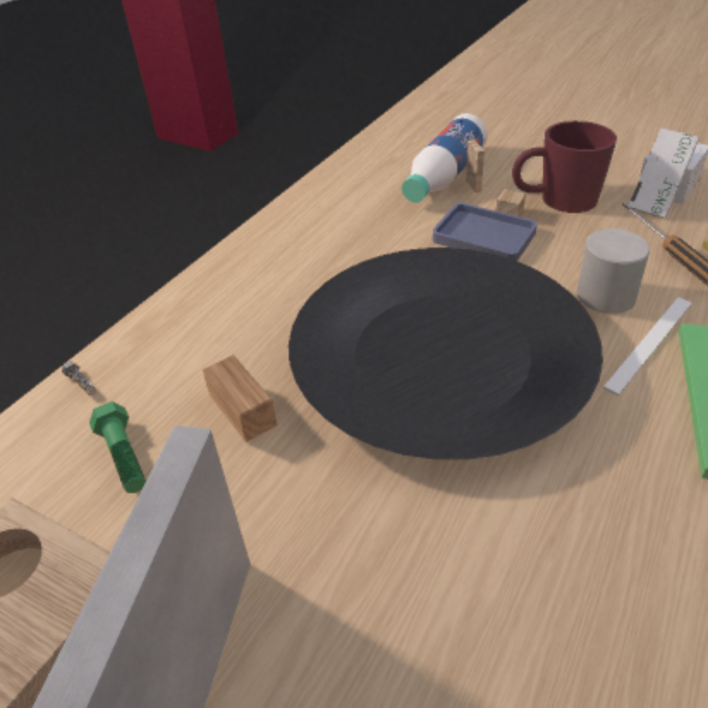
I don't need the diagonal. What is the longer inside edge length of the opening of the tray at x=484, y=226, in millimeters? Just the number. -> 89
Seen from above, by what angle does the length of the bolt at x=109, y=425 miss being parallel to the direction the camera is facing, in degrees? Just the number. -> 27
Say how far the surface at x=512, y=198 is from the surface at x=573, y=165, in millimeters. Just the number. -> 72
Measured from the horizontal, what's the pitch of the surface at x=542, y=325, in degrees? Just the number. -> 19
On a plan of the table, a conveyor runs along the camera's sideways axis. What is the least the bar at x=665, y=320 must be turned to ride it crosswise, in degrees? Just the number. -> 46
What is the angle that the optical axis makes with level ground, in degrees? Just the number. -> 43
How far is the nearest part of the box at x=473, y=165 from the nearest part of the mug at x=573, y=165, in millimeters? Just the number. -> 42
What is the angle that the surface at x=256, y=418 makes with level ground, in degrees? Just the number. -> 89
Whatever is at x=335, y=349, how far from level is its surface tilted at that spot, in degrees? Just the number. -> 18
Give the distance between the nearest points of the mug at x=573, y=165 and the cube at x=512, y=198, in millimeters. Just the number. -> 8
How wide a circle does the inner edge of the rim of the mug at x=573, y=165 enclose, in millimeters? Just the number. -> 69
